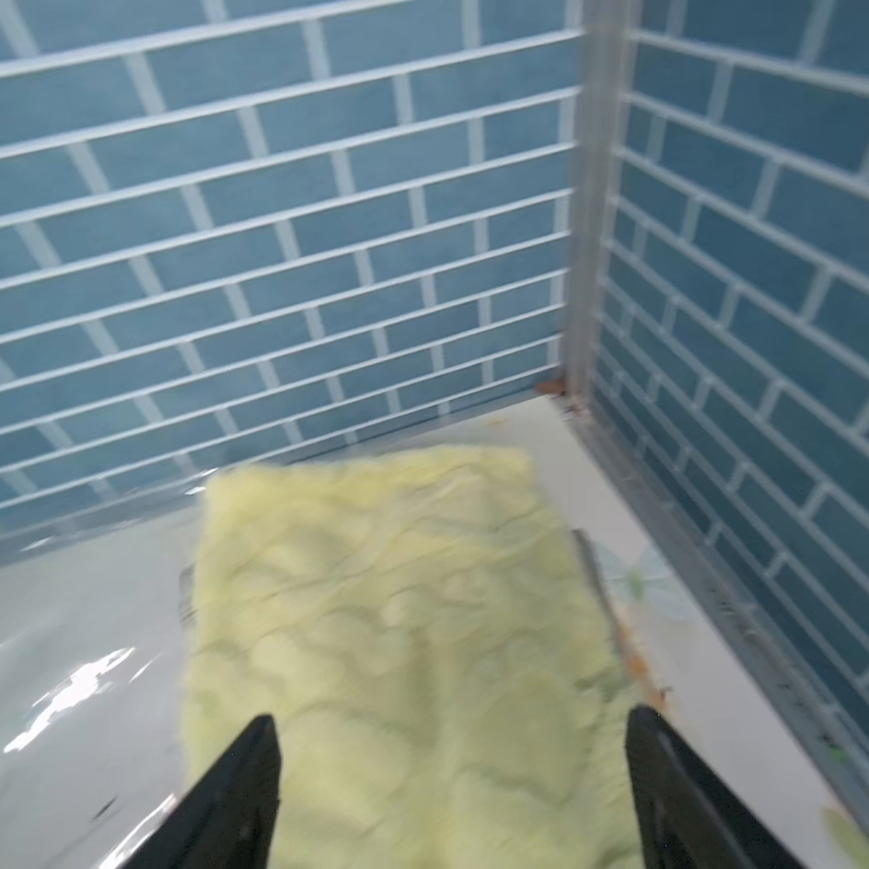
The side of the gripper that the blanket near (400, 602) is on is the left.
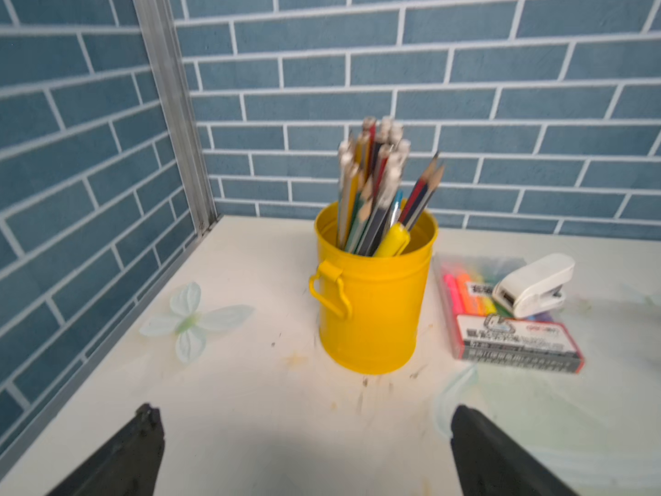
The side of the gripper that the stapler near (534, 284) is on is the right.
